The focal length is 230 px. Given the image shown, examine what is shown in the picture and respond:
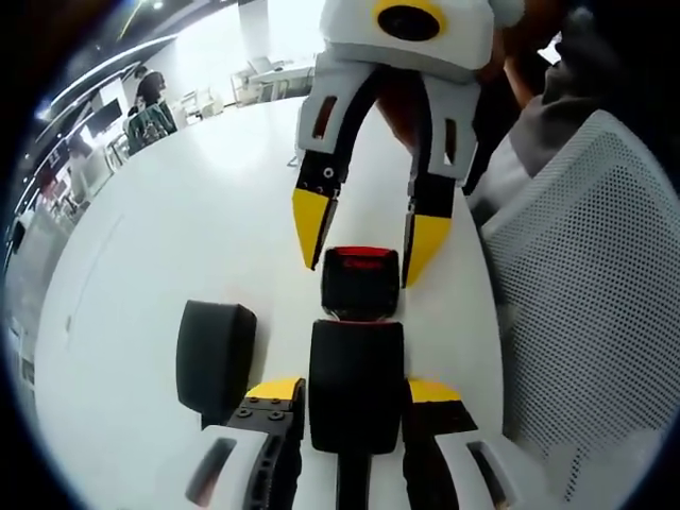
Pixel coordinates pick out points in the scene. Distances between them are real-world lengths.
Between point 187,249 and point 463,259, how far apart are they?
0.873ft

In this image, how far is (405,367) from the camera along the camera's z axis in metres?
0.133

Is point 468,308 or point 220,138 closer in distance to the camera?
point 468,308

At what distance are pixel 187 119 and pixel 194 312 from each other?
4361mm

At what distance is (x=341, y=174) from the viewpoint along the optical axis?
0.117 m

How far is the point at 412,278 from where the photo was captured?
133mm

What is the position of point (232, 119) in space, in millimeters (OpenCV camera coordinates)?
(-294, -375, 407)

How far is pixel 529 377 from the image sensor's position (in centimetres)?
11.8

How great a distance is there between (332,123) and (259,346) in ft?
0.485

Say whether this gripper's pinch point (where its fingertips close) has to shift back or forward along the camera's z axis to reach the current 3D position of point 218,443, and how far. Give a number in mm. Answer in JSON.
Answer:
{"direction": "back", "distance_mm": 70}

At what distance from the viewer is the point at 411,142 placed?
0.133 metres

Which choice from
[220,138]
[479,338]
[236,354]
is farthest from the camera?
[220,138]

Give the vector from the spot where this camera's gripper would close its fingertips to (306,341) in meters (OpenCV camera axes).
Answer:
(-0.033, -0.011, 0.028)

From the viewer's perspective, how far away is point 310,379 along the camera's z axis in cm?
10.3

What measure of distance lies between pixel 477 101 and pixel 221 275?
0.734 feet

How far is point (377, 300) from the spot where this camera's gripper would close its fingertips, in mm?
47

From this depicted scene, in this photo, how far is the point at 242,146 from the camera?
0.300 m

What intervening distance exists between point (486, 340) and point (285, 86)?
2194 mm

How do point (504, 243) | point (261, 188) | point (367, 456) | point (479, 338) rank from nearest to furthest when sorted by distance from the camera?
point (367, 456) → point (479, 338) → point (504, 243) → point (261, 188)

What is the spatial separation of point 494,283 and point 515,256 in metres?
0.033

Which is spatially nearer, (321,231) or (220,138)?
(321,231)

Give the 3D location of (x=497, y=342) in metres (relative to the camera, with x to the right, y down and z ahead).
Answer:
(0.110, 0.053, 0.136)

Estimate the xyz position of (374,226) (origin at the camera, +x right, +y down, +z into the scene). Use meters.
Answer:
(0.021, -0.038, 0.193)

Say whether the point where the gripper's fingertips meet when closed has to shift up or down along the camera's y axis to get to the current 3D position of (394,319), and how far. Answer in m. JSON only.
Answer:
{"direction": "up", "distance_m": 0.025}

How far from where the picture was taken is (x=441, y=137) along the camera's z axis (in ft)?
0.318

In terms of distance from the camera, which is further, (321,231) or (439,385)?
(321,231)

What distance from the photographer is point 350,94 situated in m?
0.095
